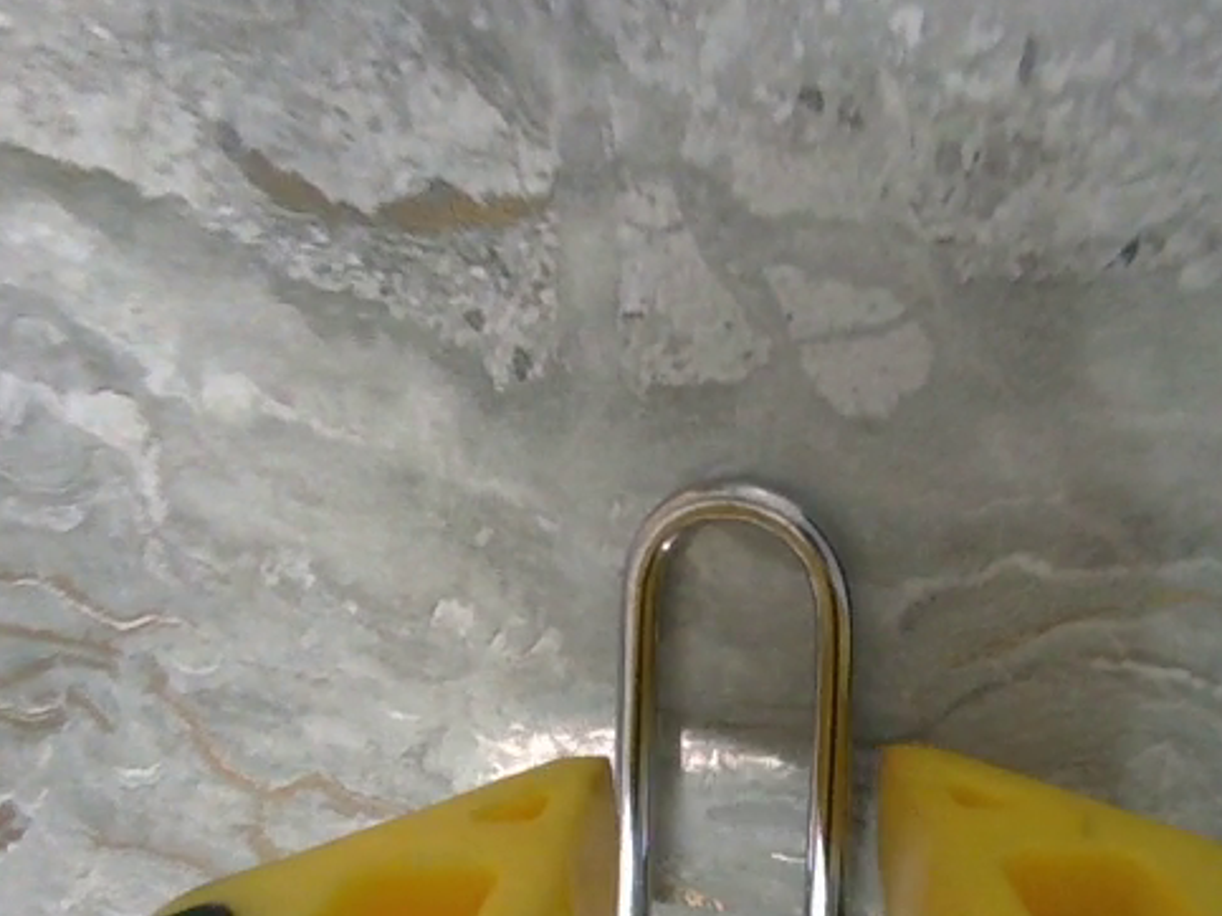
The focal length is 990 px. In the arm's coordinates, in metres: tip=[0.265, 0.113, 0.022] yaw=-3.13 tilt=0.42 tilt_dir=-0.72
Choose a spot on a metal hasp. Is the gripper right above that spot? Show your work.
Metal hasp: at (722, 502)
Going straight down, the gripper lands at: (777, 755)
Error right in the picture ≈ -0.005 m
Error up in the picture ≈ 0.027 m
Picture right, in the arm's axes = (cos(yaw), sin(yaw)) = (cos(-3.13), sin(-3.13)) = (-1.000, -0.012)
Picture up, in the arm's axes = (-sin(yaw), cos(yaw)) = (0.012, -1.000)
Move = error right × picture right + error up × picture up = -0.005 × (-1.000, -0.012) + 0.027 × (0.012, -1.000) = (0.005, -0.027) m
Target = tip + move = (0.265, 0.113) + (0.005, -0.027) = (0.270, 0.086) m
Length of the move = √(0.005² + (-0.027)²) = 0.027 m
Lined up (within 0.02 m)? 0.027 ≥ 0.02, so no
